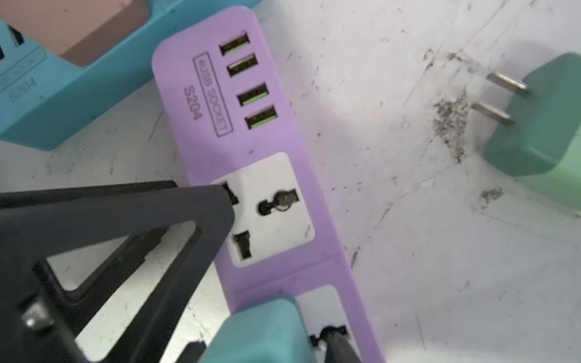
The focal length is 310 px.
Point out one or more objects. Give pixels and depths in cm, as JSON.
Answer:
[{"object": "teal plug", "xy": [258, 355], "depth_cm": 6.8}]

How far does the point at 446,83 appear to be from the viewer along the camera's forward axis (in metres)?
0.15

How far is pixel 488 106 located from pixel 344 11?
0.252 ft

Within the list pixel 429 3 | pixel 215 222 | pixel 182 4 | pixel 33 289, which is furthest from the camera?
pixel 429 3

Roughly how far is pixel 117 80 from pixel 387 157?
0.13 m

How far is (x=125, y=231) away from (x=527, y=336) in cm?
16.1

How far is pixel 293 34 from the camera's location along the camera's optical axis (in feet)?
0.51

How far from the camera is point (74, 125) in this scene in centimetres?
15.4

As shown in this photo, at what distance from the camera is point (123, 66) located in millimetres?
138

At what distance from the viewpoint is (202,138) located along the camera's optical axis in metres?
0.12

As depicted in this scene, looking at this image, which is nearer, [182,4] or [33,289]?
[33,289]

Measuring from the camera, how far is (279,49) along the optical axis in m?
0.15

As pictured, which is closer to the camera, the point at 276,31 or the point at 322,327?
the point at 322,327

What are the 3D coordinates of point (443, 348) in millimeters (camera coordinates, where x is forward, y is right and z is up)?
(140, 65, -67)

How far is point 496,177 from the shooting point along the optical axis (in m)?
0.14

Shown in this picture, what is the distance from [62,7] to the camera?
0.326 feet

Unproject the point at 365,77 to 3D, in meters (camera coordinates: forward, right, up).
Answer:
(0.150, 0.035, 0.047)

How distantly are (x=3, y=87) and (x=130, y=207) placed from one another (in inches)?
4.38
